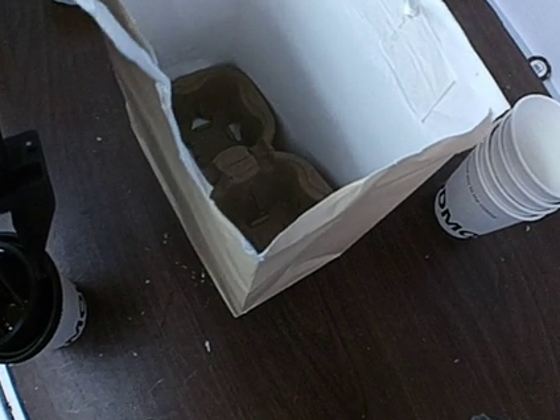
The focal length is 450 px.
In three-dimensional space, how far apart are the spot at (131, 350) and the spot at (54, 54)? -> Roughly 326 mm.
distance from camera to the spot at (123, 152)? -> Roughly 415 mm.
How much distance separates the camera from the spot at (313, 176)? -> Roughly 353 mm.
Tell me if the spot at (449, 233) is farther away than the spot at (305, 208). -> Yes.
